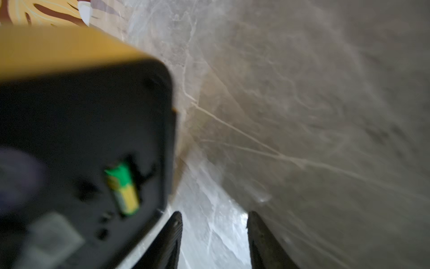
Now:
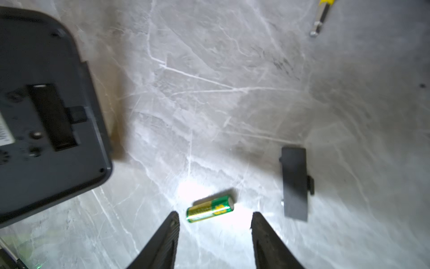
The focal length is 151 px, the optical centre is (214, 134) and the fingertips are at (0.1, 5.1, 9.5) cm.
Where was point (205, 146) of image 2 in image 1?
[231, 220]
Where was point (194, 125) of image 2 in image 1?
[220, 187]
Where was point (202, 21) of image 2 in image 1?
[244, 51]
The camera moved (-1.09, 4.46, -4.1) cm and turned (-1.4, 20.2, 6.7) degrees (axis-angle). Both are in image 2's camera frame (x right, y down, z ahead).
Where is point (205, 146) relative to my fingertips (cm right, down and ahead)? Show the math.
Match in image 1: (231, 220)
Lens distortion: small
Corrected for the turn = (231, 220) rotated by (1.4, -20.2, -6.7) degrees = (187, 217)
Parallax in y = 217 − 146 = 71 px
Pixels from centre = 217 − 134 = 83 px
Depth = (focal length × move down − pixels from centre × move ahead) / parallax = (151 × 4.46 − 83 × (-4.1)) / 71 = (673.46 − (-340.3)) / 71 = 1013.76 / 71 = 14.3 cm
Right of the camera = (x − centre x) × depth / focal length = (205 − 214) × 14.3 / 151 = -0.9 cm
Down from the camera = (y − centre y) × depth / focal length = (146 − 134) × 14.3 / 151 = 1.1 cm
From the fingertips = (right, down, depth) − fingertips = (-0.9, 1.1, 14.3) − (0.1, 5.1, 9.5) = (-1.0, -4.0, 4.8) cm
Between the fingers? no
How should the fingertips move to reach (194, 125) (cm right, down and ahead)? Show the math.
Match in image 1: (220, 187)
Lens distortion: small
Corrected for the turn = (220, 187) rotated by (1.4, -20.2, -6.7) degrees = (172, 187)
Parallax in y = 187 − 125 = 62 px
Pixels from centre = 187 − 134 = 53 px
Depth = (focal length × move down − pixels from centre × move ahead) / parallax = (151 × 4.46 − 53 × (-4.1)) / 62 = (673.46 − (-217.3)) / 62 = 890.76 / 62 = 14.4 cm
Right of the camera ≈ -1.9 cm
Down from the camera ≈ -0.7 cm
From the fingertips = (right, down, depth) − fingertips = (-1.9, -0.7, 14.4) − (0.1, 5.1, 9.5) = (-2.0, -5.8, 4.9) cm
Between the fingers? no
